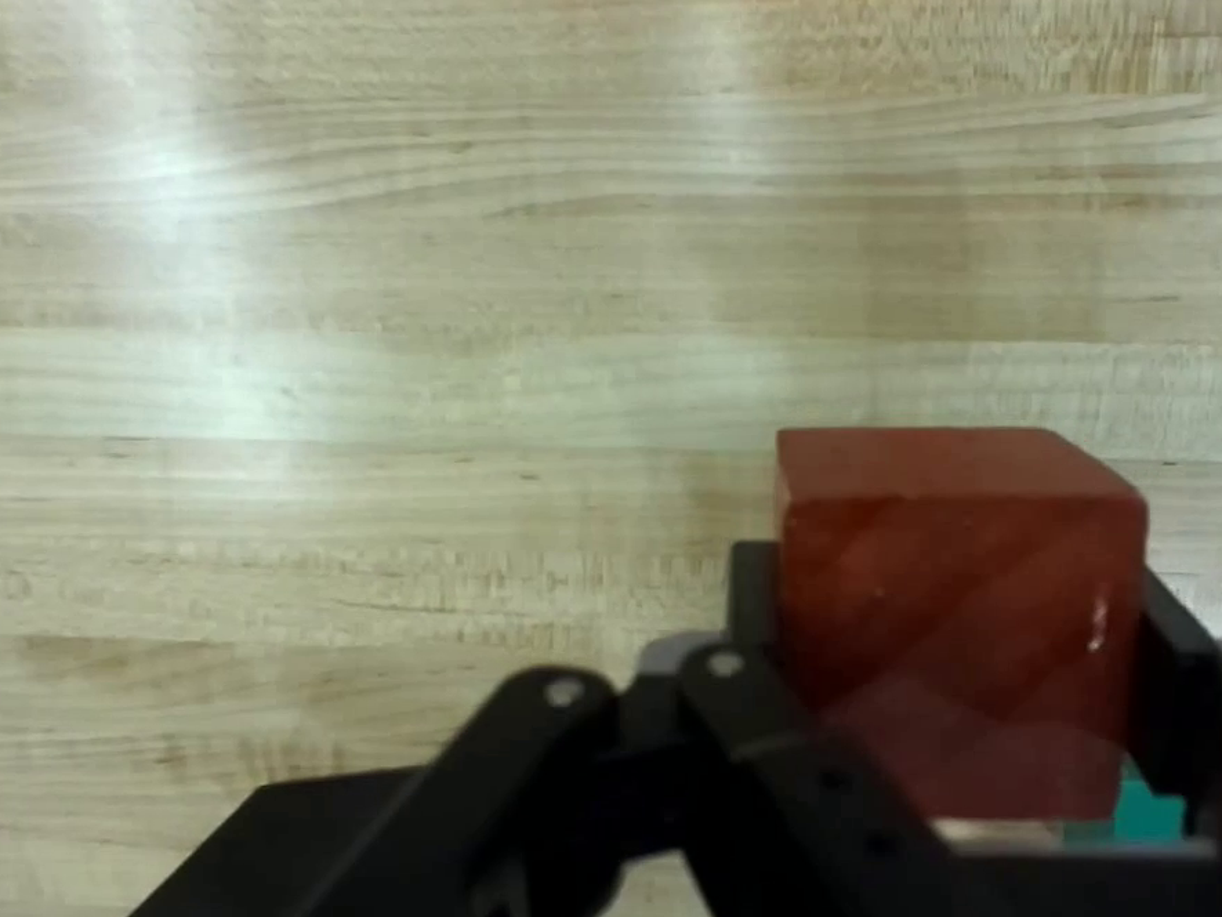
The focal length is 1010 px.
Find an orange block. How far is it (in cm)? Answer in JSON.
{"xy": [960, 609], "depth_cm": 14.0}
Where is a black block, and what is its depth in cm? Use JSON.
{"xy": [271, 858], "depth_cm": 22.5}
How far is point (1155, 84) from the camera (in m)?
0.211
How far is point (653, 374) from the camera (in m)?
0.233
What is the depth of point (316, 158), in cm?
22.7
